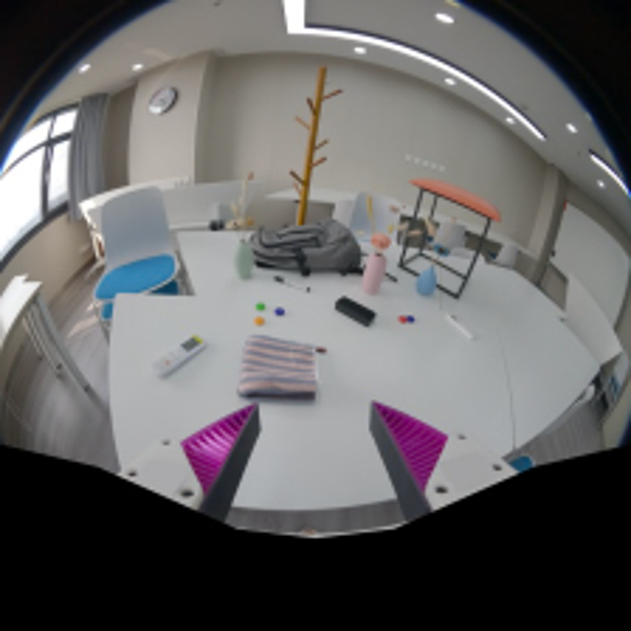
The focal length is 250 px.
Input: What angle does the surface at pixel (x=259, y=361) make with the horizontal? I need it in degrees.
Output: 5°
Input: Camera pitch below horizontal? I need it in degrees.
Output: 38°
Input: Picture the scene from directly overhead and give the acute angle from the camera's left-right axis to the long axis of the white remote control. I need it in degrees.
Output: 59°
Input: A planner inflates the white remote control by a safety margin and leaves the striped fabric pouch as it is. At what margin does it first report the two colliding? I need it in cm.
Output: 11.1cm
